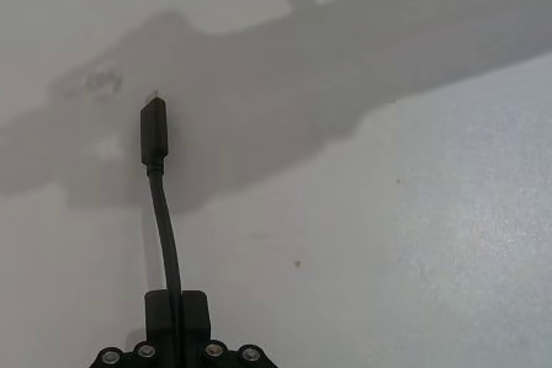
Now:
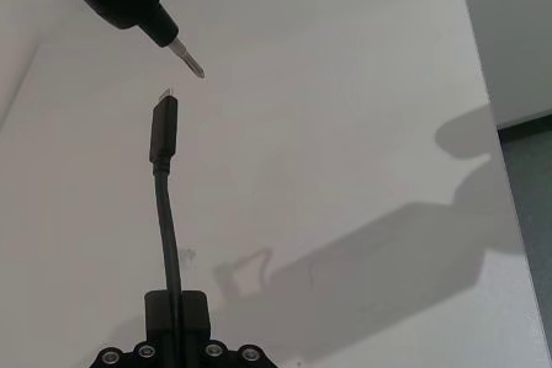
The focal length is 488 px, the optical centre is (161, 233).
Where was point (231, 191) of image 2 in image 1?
out of view
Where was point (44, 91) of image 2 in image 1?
out of view
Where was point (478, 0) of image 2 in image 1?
out of view
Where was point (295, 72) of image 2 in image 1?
out of view
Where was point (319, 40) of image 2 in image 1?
out of view
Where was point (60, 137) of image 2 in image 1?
out of view
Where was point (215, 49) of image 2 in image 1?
out of view
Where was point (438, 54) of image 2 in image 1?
out of view
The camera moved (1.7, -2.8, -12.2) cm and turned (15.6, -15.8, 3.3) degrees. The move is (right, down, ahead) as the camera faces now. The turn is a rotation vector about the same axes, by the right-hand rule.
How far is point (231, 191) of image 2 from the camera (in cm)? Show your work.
Match in image 1: out of view, so can't triangulate
Depth by eye ≈ 38.9 cm
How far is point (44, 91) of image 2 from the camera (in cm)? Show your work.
Match in image 1: out of view, so can't triangulate
Depth by eye ≈ 64.2 cm
